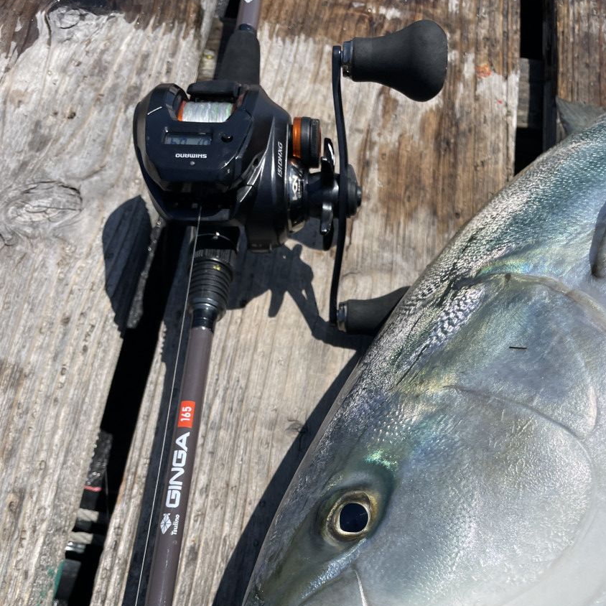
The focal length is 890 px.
<question>How far should the jaws open to grab the black reel near x=272, y=149? (Unit: centimetres)</question>
<answer>Width-wise, the black reel near x=272, y=149 comes in at 11.5 centimetres.</answer>
<question>please estimate depth for the black reel near x=272, y=149
(Unit: centimetres)</question>
<answer>From the lens, the black reel near x=272, y=149 is about 32.5 centimetres away.</answer>
